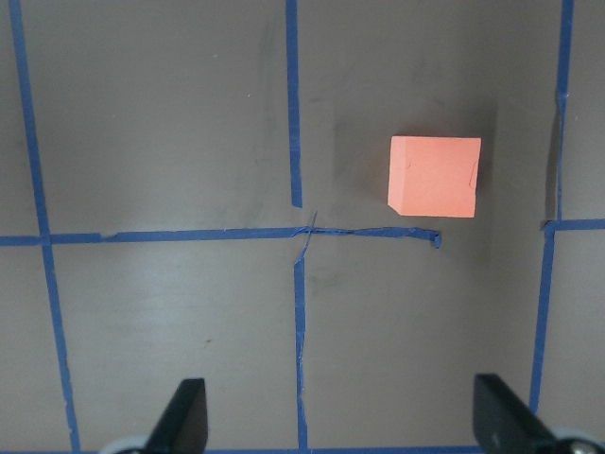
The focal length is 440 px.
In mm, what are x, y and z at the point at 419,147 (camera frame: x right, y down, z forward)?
(92, -64, 351)

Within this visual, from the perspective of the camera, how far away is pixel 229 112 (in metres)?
0.404

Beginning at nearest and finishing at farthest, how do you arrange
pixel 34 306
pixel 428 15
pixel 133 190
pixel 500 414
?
pixel 500 414 < pixel 428 15 < pixel 133 190 < pixel 34 306

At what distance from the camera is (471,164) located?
0.351 m

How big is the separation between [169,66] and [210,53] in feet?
0.127

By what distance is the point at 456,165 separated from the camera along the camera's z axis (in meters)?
0.352

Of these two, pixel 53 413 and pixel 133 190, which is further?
pixel 53 413

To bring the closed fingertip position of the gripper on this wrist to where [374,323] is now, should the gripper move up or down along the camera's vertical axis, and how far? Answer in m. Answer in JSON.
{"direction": "down", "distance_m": 0.039}

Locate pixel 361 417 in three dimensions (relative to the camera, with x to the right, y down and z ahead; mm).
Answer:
(60, 202, 466)

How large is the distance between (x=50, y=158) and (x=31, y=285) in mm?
131

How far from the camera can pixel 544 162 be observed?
1.340 ft

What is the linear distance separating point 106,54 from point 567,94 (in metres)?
0.417

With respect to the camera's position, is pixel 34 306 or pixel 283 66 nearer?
pixel 283 66

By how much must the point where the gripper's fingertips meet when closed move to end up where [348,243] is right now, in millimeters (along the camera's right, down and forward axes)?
(31, -42, 268)

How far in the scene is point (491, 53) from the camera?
38.9 cm

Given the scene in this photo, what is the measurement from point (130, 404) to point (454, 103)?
446 millimetres

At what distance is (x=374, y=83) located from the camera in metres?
0.397

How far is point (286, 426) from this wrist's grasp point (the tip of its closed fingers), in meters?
0.348

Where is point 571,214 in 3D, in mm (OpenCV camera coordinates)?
(254, -12, 418)

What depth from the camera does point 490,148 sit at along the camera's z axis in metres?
0.407

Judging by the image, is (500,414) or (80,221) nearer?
(500,414)

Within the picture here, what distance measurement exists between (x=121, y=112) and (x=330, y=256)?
0.780 ft

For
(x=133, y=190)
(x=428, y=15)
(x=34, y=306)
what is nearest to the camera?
(x=428, y=15)

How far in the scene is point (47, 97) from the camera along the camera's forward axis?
0.402 meters

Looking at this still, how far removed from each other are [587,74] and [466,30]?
0.383 ft

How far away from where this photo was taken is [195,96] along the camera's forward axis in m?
0.401

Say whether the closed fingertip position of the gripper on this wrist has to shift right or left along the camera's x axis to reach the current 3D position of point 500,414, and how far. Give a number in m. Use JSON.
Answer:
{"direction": "right", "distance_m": 0.044}
